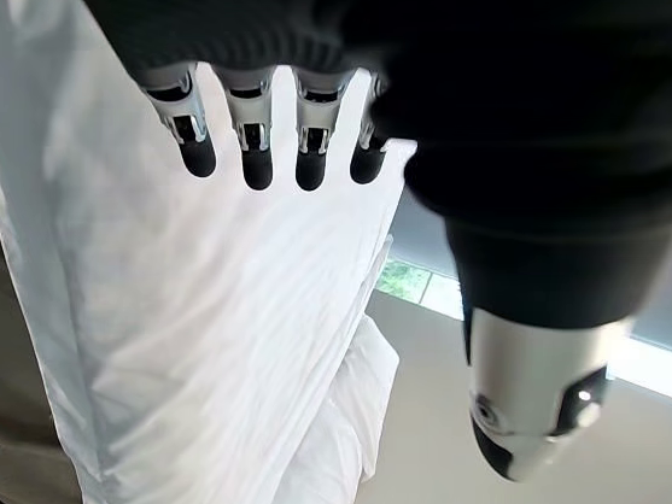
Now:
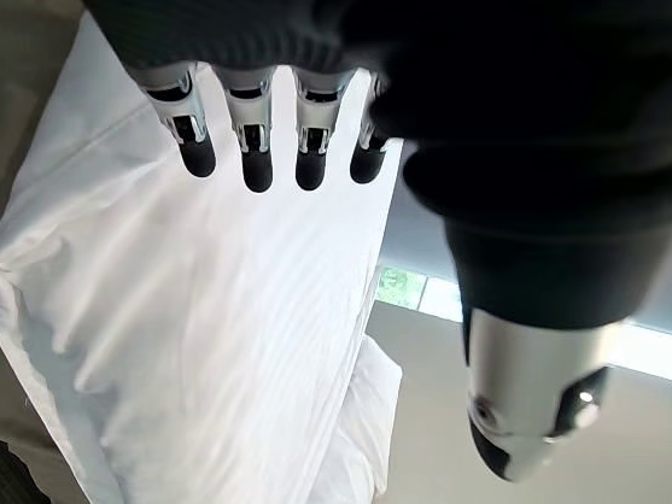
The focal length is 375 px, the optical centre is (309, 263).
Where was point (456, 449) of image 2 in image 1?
[451, 442]
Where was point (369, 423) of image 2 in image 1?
[363, 400]
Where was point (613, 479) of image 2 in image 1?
[616, 490]
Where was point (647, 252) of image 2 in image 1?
on the gripper
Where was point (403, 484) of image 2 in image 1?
[393, 471]
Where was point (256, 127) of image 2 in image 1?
on the gripper
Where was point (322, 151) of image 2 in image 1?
on the gripper
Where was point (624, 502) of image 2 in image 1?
out of view
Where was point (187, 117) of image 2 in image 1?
on the gripper
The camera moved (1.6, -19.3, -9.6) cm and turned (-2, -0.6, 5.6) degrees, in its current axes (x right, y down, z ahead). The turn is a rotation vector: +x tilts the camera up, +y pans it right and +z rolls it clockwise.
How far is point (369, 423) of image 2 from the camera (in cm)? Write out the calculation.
In image 1: (363, 400)
Lens distortion: small
With the camera's turn undone = (363, 400) rotated by (2, 0.6, -5.6) degrees = (379, 380)
Shift in y = 380 − 423 = -43 px
Pixels from centre = 380 − 263 = 117 px
Depth = (focal length × move down − pixels from centre × move ahead) / shift = (375 × (-19.3) − 117 × (-9.6)) / (-43) = (-7237.5 − (-1123.2)) / (-43) = -6114.3 / (-43) = 142.2 cm
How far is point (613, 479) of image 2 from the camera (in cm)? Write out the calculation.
In image 1: (616, 490)
Lens distortion: small
With the camera's turn undone = (616, 490) rotated by (2, 0.6, -5.6) degrees = (637, 444)
Shift in y = 444 − 479 = -35 px
Pixels from centre = 444 − 263 = 181 px
Depth = (focal length × move down − pixels from centre × move ahead) / shift = (375 × (-19.3) − 181 × (-9.6)) / (-35) = (-7237.5 − (-1737.6)) / (-35) = -5499.9 / (-35) = 157.1 cm
